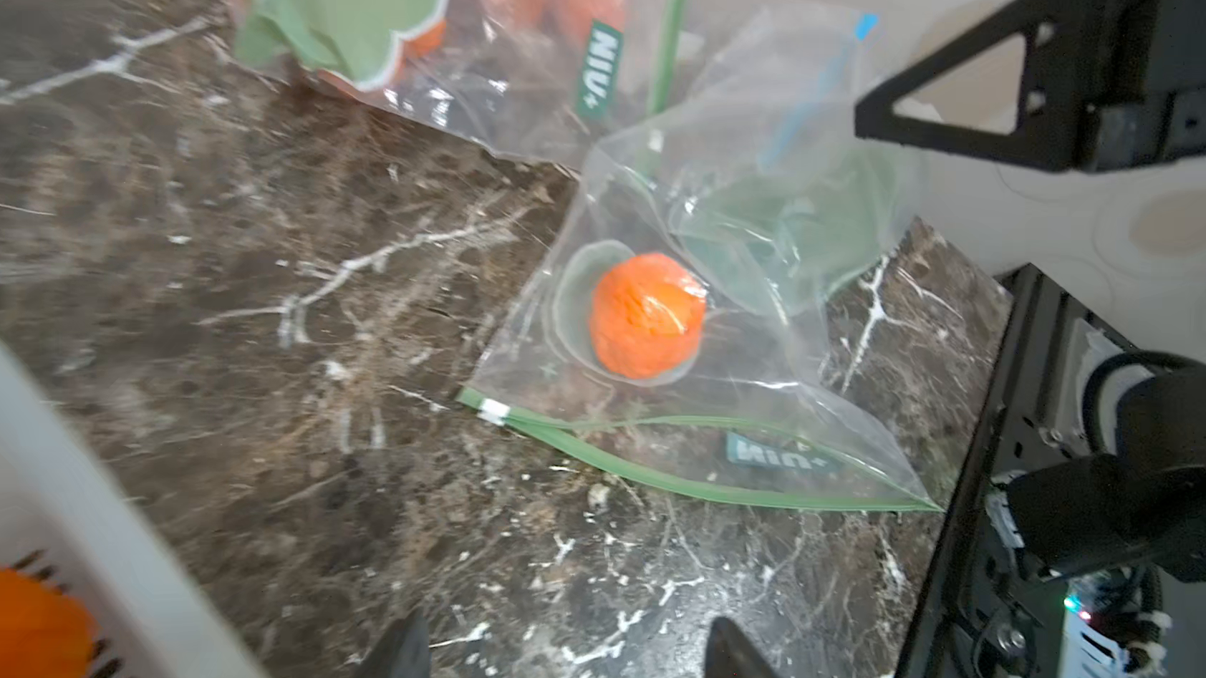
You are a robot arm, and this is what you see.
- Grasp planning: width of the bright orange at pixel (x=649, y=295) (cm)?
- Somewhere near 6.5 cm.
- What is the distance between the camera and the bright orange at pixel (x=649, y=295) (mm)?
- I'd say 277 mm.
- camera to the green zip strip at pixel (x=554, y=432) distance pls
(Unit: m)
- Its depth is about 0.287 m.
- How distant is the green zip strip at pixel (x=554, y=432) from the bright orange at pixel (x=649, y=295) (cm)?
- ~9.4 cm
